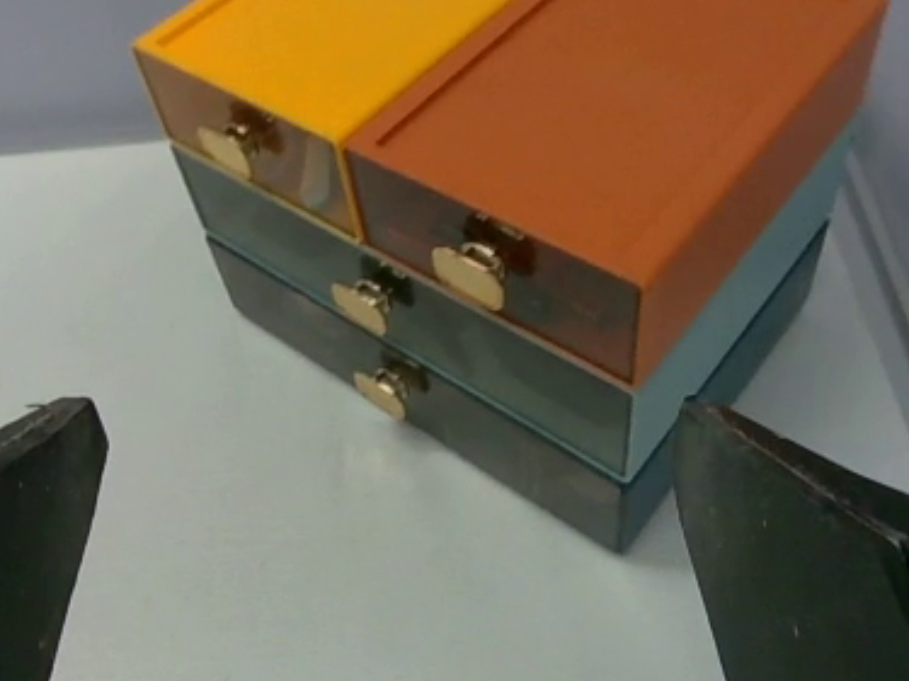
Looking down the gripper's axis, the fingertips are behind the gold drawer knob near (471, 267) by 7.9 in.
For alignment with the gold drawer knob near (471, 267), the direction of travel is right.
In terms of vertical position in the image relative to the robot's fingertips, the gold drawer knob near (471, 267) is further up.
